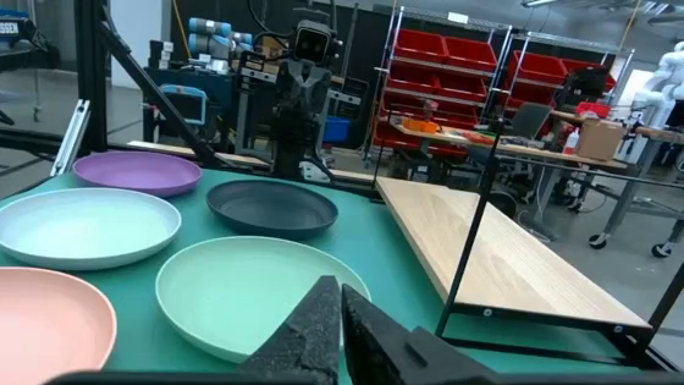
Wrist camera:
Q: The green plate at pixel (x=235, y=281) should sit in the middle of the final image. Adding canvas is not allowed, only trimming: which side, right or left?
A: right
Q: Is the pixel column number of the green plate at pixel (x=235, y=281) higher than that of the image's centre column?
A: no
